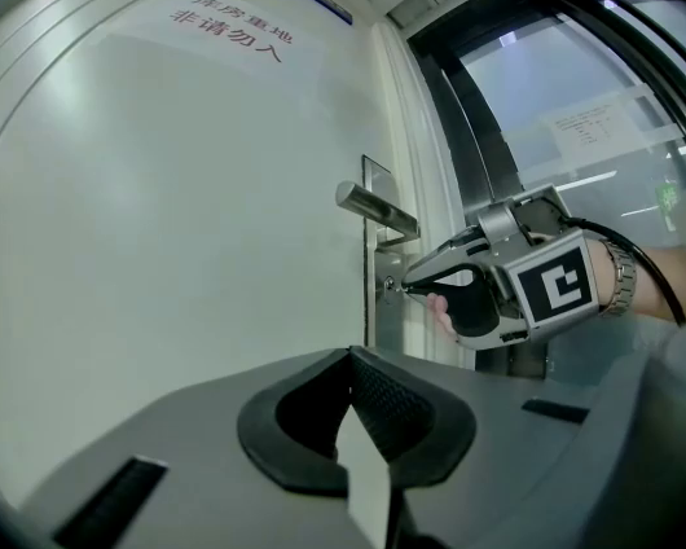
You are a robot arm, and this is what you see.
Can you tell how much farther the camera is from the surface at <328, 240> than from the surface at <212, 156> in cm?
Answer: Around 7.6 cm.
Depth estimate for the surface at <392, 96>, please. Answer in cm.
Answer: Around 33.6 cm.
Give me the depth of the surface at <309, 223>. Answer in cm.
Answer: Around 20.0 cm.
Depth to the surface at <370, 420>, please. Answer in cm.
Answer: Around 9.2 cm.
depth from camera for the surface at <293, 172>
Answer in cm.
Answer: Around 19.0 cm.
What's the depth of the surface at <421, 167> in this frame in cm?
Answer: Around 31.6 cm.
Find the real distance, not the image one, between the surface at <212, 156> and the surface at <392, 96>. Answer in cm.
Answer: Around 43.0 cm.
need distance the surface at <309, 223> to the surface at <293, 172>
Answer in cm.
Answer: Around 5.9 cm.
